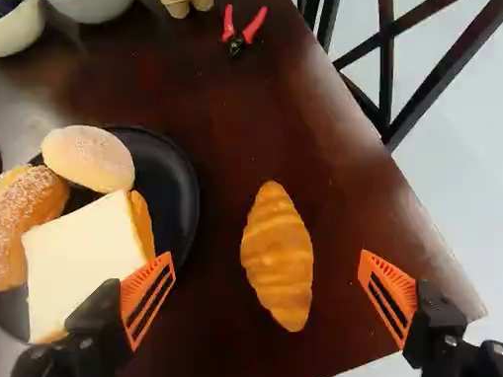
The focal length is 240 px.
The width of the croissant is 7 cm.
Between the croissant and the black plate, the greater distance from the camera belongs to the black plate.
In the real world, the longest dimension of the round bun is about 10 cm.
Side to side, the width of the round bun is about 7 cm.
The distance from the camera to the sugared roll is 22 cm.
